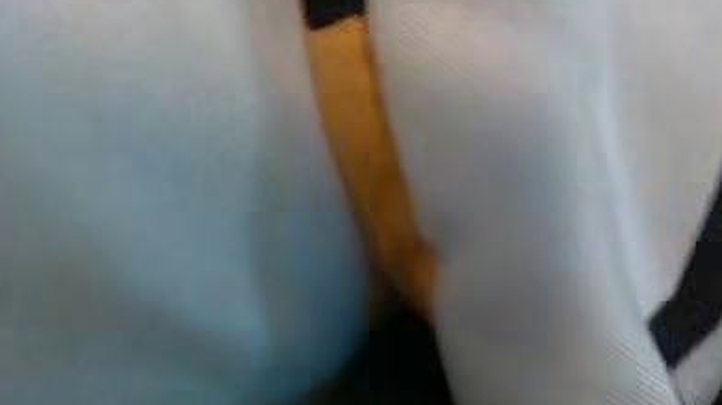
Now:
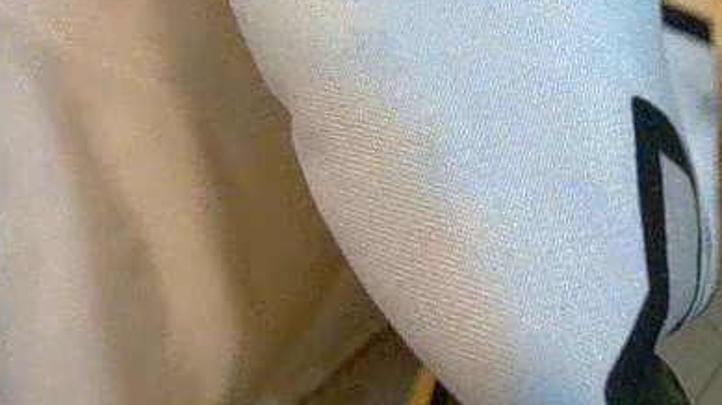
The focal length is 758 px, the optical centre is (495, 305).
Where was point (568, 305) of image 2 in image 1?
moved
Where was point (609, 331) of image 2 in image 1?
moved
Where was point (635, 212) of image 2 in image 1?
moved
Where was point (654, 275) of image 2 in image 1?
on the gripper
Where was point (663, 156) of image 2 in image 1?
on the gripper
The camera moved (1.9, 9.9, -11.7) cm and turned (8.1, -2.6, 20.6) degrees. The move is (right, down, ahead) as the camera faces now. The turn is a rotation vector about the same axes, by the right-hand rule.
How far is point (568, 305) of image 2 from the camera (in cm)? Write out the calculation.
Same point in image 1: it moved, so can't triangulate
Depth by eye: about 6.0 cm
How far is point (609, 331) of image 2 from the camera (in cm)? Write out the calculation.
Same point in image 1: it moved, so can't triangulate
Depth by eye: about 6.1 cm
